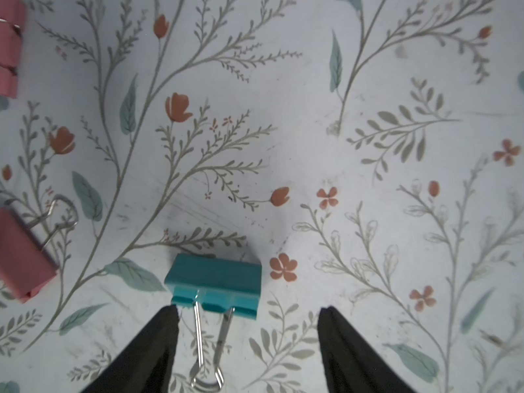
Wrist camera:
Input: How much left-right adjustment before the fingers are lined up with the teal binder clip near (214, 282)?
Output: 2.0 cm left, more or less.
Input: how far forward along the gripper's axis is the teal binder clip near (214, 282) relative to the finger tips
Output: Roughly 2.2 cm.
